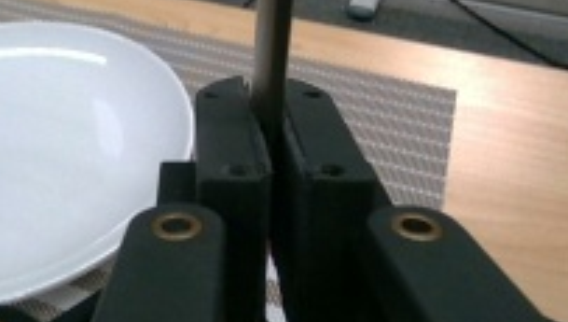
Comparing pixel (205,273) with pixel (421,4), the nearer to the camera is pixel (205,273).
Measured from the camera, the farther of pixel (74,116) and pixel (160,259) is pixel (74,116).
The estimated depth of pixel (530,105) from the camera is 36.7 centimeters.
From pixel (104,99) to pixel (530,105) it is 24.3 centimeters.
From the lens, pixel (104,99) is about 33.2 centimeters away.
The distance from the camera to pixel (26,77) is 34.1 centimeters.
